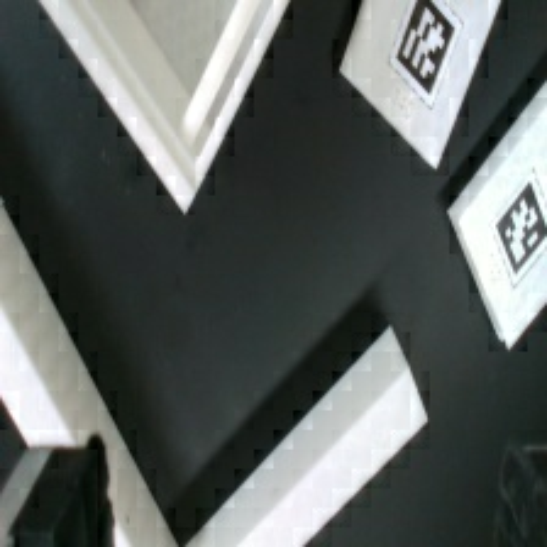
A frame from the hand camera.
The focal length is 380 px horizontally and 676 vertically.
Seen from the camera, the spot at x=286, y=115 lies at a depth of 19.8 centimeters.
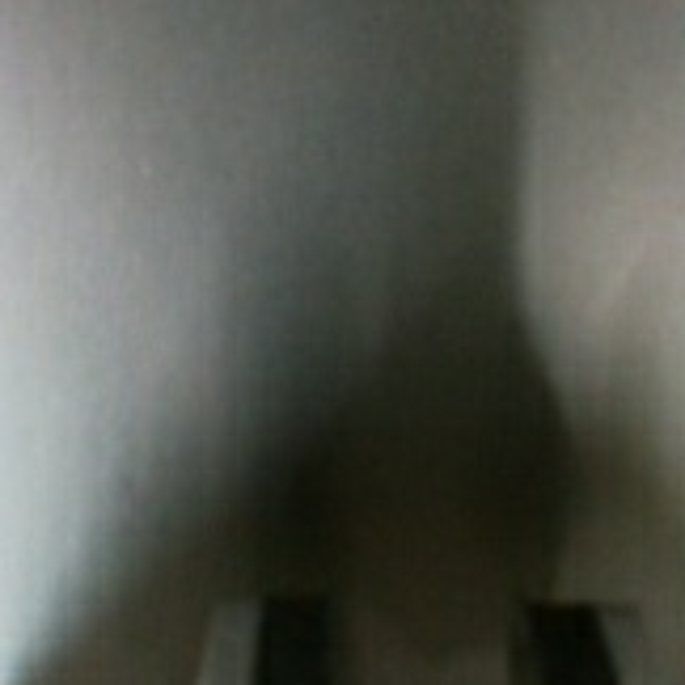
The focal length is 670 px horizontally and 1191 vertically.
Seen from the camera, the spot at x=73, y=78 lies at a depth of 6.5 centimeters.
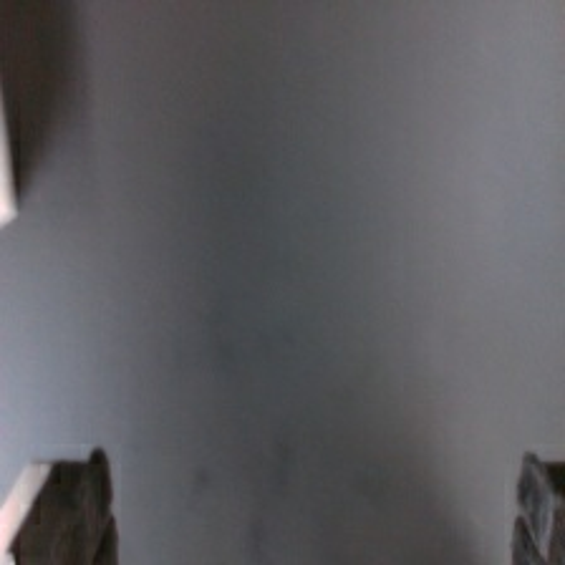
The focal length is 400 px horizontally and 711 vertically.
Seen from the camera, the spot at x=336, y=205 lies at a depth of 17.1 centimeters.
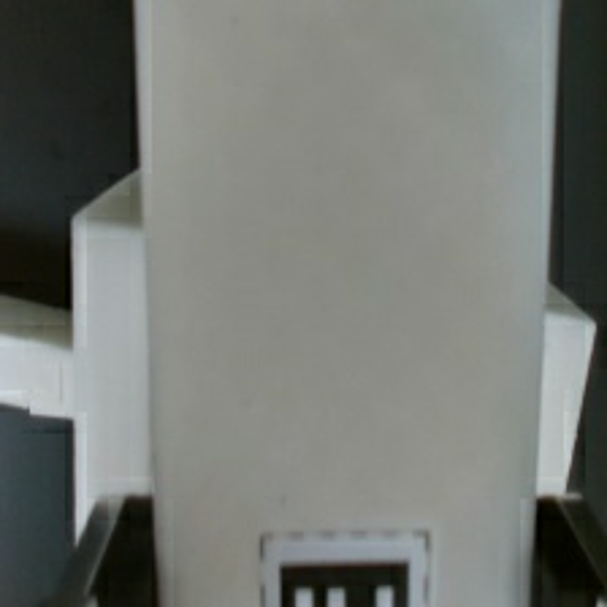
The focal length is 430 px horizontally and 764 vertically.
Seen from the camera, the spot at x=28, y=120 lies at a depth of 21.7 centimeters.
